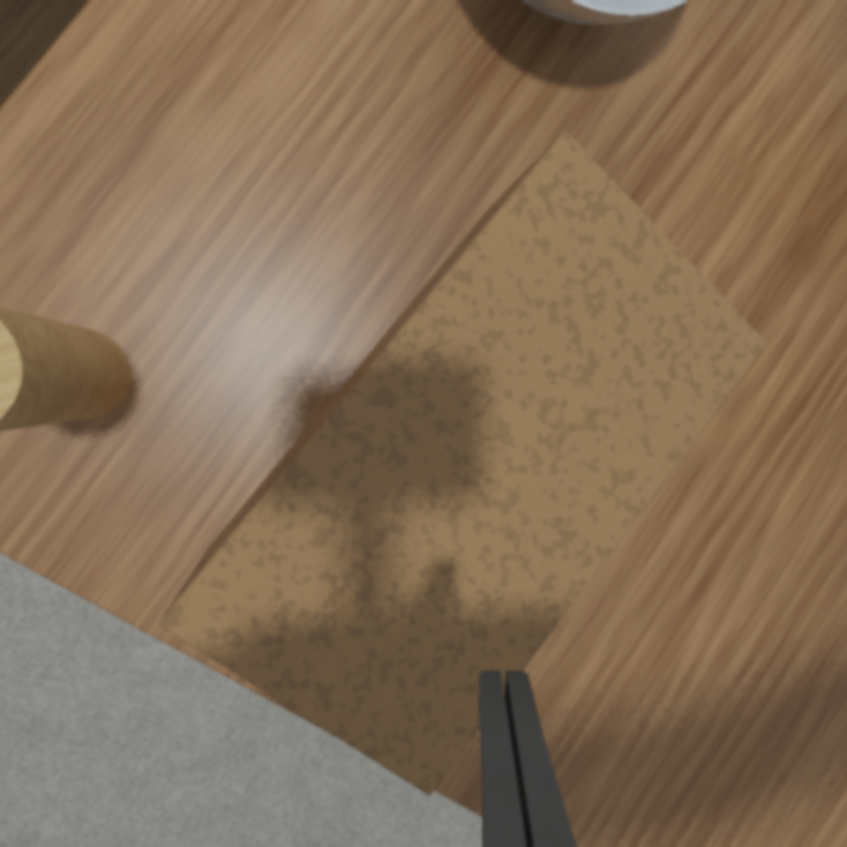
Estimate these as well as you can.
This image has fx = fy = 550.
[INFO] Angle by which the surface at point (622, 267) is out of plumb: 90 degrees
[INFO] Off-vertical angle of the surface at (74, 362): 0 degrees
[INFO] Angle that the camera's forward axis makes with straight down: 12 degrees
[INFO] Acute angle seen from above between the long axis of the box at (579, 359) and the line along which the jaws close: 51 degrees
